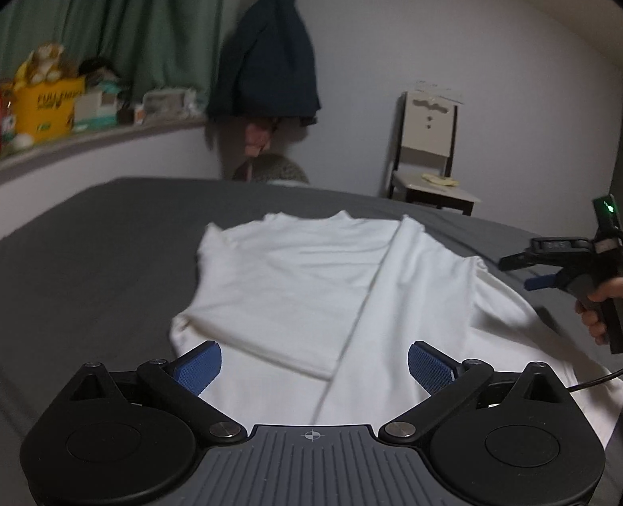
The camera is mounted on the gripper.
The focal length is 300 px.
Which object, the spot at <138, 194> or the spot at <415, 241>, has more distance to the camera?

spot at <138, 194>

Find how much deeper the spot at <441, 94> is than the spot at <156, 383> in this image. (in mm) Leave out the unit.

1465

How far is it from the spot at <224, 144> over to the spot at <441, 94>, in mm? Leave out the unit.

1353

Let me know the depth of the spot at <224, 144>. (in mm) Leave out the unit.

1574

What's the range from the camera to the spot at <177, 103>, in mm? Leave out the unit.

1134

Checking: how far is the spot at <522, 156> from my camera right now, in mm? Leave out the unit.

1608

